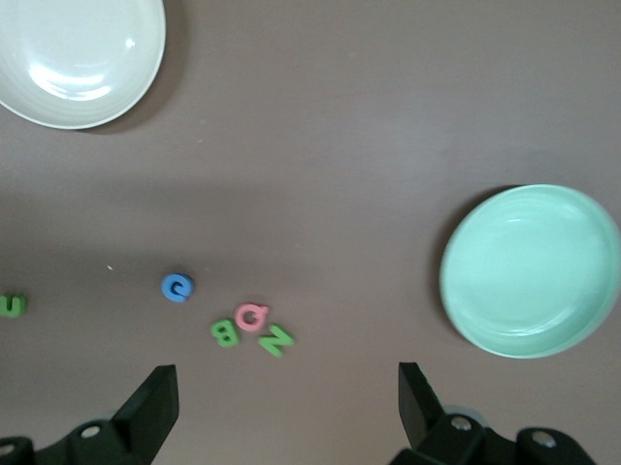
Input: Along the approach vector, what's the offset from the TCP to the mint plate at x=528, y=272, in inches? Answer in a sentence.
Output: The approach depth from the fingertips to the mint plate at x=528, y=272 is about 10.5 inches.
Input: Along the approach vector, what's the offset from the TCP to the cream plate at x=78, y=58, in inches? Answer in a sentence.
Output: The approach depth from the fingertips to the cream plate at x=78, y=58 is about 9.4 inches.
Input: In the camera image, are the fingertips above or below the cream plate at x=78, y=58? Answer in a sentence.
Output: The fingertips appear below the cream plate at x=78, y=58 in the camera image.
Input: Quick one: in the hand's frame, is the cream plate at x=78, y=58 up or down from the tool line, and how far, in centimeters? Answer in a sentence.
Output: The gripper's vertical error to the cream plate at x=78, y=58, expressed in its own frame, is 21.1 centimeters up.
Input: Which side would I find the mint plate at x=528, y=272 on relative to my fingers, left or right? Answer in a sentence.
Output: To bring the tool in line with the mint plate at x=528, y=272, nudge it right.
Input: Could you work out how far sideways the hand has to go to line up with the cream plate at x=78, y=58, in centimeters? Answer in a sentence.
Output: For the fingers to line up with the cream plate at x=78, y=58, the hand should shift 22.4 centimeters to the left.
